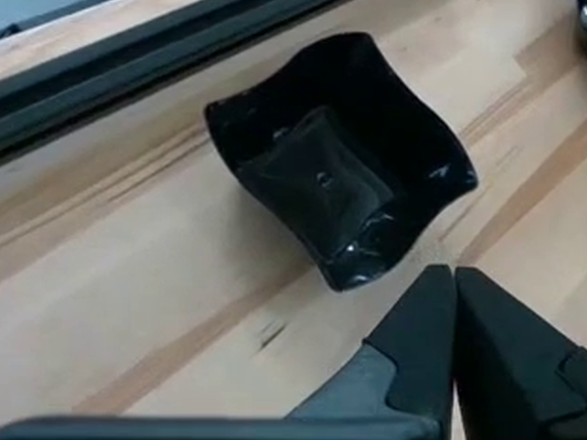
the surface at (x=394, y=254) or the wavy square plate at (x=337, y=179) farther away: the wavy square plate at (x=337, y=179)
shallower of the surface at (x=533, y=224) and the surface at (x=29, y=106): the surface at (x=29, y=106)
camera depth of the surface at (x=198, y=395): 22.8 centimetres
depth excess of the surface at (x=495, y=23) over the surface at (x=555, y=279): 4.4 centimetres
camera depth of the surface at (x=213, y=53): 26.7 centimetres
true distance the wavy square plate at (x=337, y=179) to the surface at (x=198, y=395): 10.4 centimetres
